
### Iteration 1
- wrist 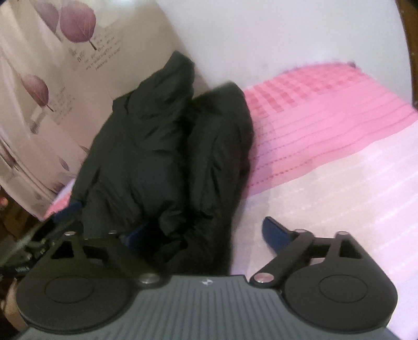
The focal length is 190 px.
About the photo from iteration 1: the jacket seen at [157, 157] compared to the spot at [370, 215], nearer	the spot at [370, 215]

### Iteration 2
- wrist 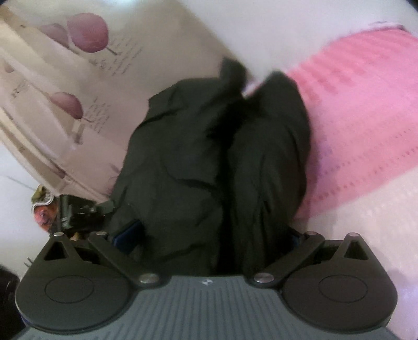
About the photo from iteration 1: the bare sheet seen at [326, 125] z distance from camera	7.0 inches
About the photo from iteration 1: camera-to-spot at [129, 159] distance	7.3 inches
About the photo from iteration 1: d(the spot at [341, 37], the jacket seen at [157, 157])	17.4 inches
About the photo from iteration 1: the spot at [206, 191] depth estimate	6.1 inches
